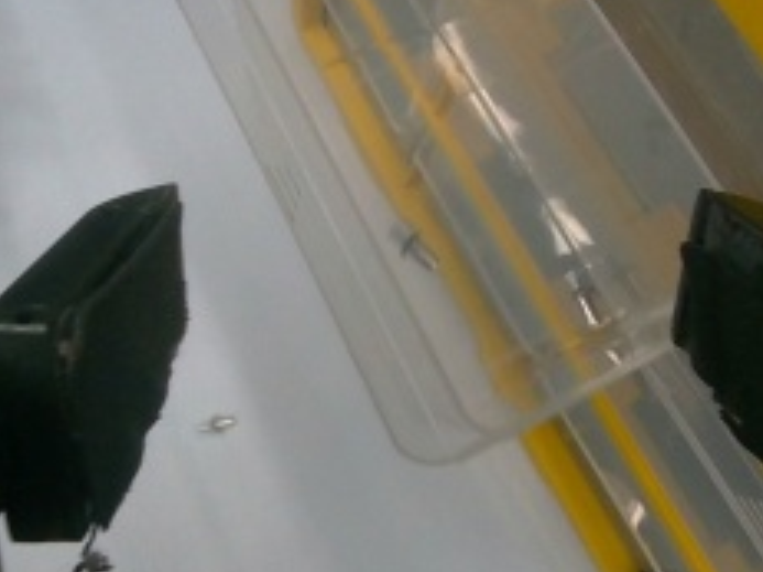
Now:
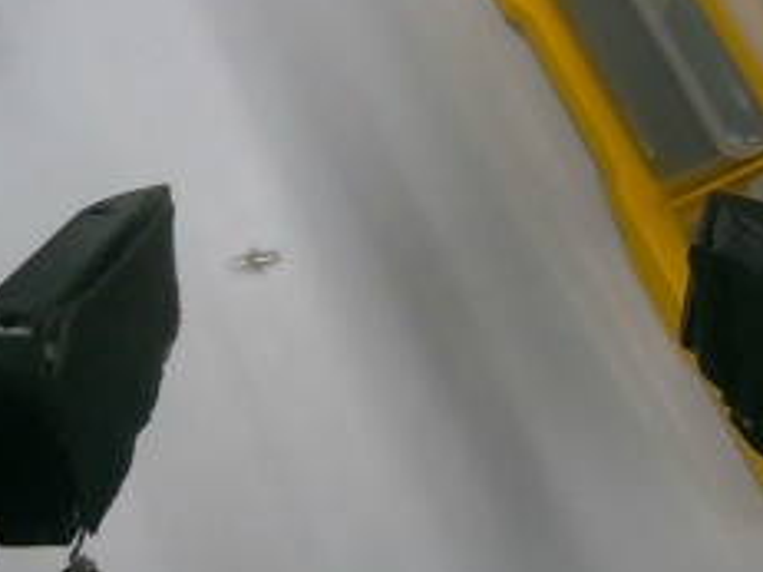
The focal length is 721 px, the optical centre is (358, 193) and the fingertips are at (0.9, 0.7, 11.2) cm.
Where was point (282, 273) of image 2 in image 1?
[237, 432]
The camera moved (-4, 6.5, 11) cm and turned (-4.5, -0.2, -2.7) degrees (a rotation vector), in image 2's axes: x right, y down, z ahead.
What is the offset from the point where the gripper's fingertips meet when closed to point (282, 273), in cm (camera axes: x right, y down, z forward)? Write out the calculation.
Match in image 1: (237, 432)
Lens distortion: small
With the camera's turn undone = (237, 432) rotated by (4.5, 0.2, 2.7) degrees = (233, 365)
Disparity in y = 365 - 273 = 92 px
Pixels from centre = 365 - 193 = 172 px
Depth = (focal length * move down - pixels from centre * move ahead) / disparity = (721 * 6.5 - 172 * 11) / 92 = (4686.5 - 1892) / 92 = 2794.5 / 92 = 30.4 cm
Right of the camera = (x - centre x) * depth / focal length = (282 - 358) * 30.4 / 721 = -3.2 cm
Down from the camera = (y - centre y) * depth / focal length = (273 - 193) * 30.4 / 721 = 3.4 cm
Offset = (right, down, depth) - fingertips = (-3.2, 3.4, 30.4) - (0.9, 0.7, 11.2) = (-4.1, 2.7, 19.2) cm
Between the fingers? no
